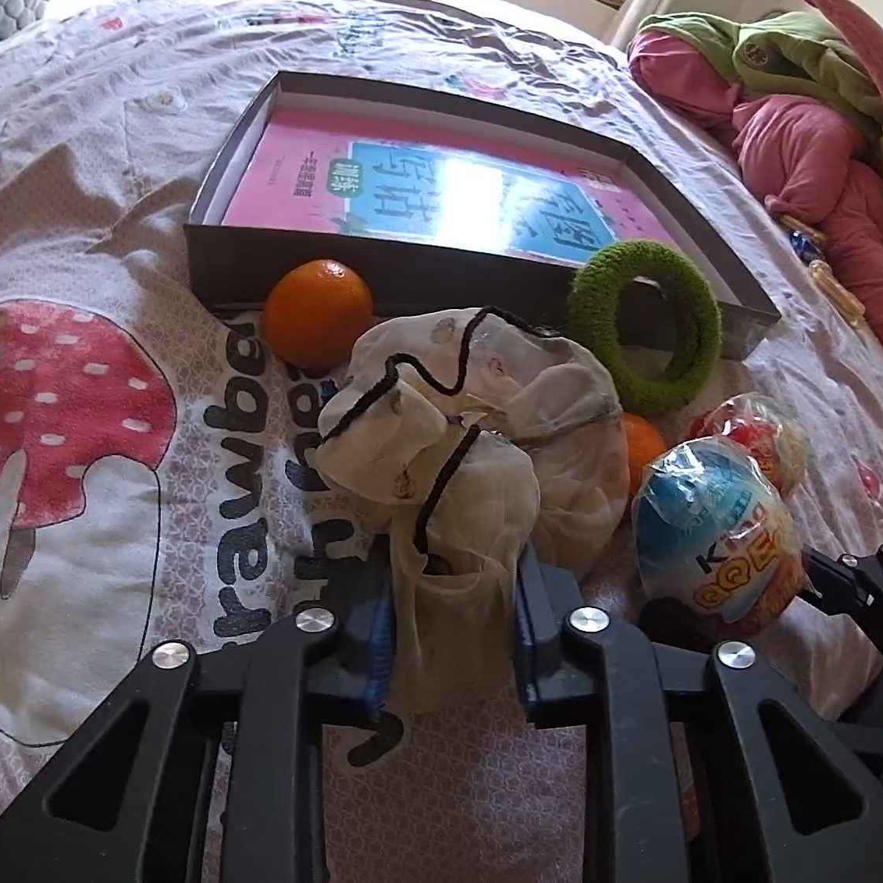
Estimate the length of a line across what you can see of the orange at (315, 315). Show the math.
Physical size ~ 3.7 cm
Edges: (285, 361), (347, 268)
Size in pixels = sqrt((347 - 285)**2 + (361 - 268)**2) = 112 px
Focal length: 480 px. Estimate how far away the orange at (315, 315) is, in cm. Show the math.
Depth = focal length * physical size / size in pixels = 480 * 3.7 / 112 = 15.9 cm
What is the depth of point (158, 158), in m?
0.212
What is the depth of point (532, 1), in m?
2.065
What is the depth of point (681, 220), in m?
0.316
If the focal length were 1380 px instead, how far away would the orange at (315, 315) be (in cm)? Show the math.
Depth = focal length * physical size / size in pixels = 1380 * 3.7 / 112 = 45.6 cm
